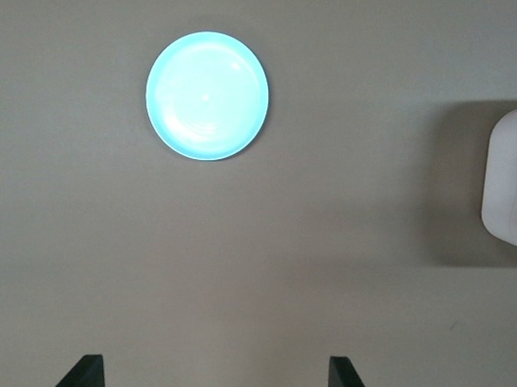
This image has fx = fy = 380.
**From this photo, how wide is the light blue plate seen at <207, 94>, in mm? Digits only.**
183

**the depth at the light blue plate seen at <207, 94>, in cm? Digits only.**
57.9

